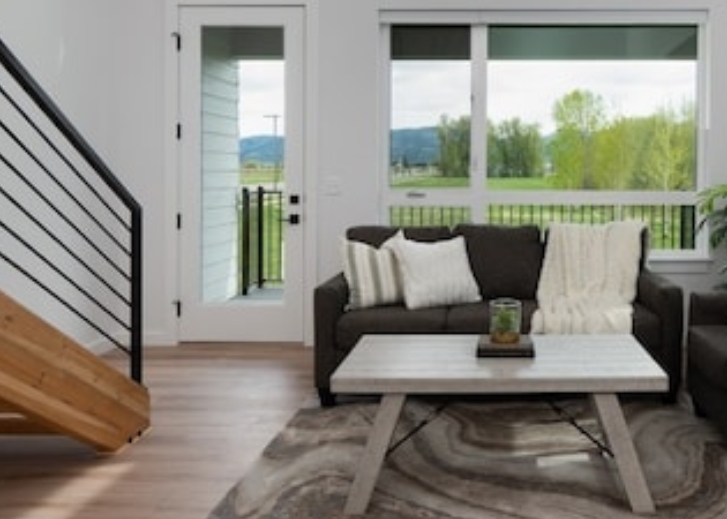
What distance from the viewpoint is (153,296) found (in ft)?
17.3

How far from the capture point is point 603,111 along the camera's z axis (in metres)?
4.65

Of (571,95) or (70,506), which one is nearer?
(70,506)

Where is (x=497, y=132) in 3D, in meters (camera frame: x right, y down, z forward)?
(0.88, -0.84, 4.82)

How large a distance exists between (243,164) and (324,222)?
2.20ft

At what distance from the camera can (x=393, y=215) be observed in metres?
5.03

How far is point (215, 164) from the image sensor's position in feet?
16.9

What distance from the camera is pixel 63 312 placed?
15.7 ft

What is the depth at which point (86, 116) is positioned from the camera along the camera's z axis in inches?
192

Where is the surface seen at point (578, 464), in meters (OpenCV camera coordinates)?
(0.83, 0.78, 2.91)

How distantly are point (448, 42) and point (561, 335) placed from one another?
233 centimetres

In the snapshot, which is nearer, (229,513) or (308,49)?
(229,513)

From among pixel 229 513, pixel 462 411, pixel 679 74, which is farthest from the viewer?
pixel 679 74

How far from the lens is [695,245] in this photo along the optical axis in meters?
4.62

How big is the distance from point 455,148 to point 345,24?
108 cm

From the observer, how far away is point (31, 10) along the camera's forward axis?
4.34 meters

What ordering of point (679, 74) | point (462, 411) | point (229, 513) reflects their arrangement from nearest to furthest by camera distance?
point (229, 513) → point (462, 411) → point (679, 74)

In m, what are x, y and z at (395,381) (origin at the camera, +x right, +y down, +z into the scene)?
(0.12, 0.40, 2.64)

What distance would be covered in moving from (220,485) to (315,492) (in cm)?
38

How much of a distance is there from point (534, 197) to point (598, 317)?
51.6 inches

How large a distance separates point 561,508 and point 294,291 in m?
2.89

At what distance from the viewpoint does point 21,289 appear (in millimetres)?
4339

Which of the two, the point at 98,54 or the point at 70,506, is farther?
the point at 98,54
